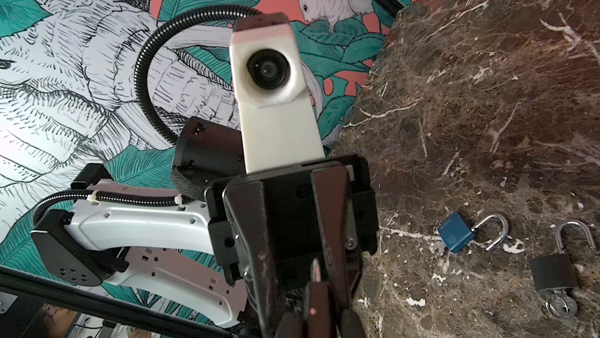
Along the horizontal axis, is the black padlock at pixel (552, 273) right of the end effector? yes
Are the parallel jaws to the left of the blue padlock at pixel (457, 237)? yes
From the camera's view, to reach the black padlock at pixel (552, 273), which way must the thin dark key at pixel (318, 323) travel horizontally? right
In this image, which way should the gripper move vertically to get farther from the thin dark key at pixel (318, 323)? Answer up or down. down
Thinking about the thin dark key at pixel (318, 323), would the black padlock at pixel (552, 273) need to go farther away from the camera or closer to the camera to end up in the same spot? closer
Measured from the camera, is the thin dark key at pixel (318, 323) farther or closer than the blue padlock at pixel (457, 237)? closer
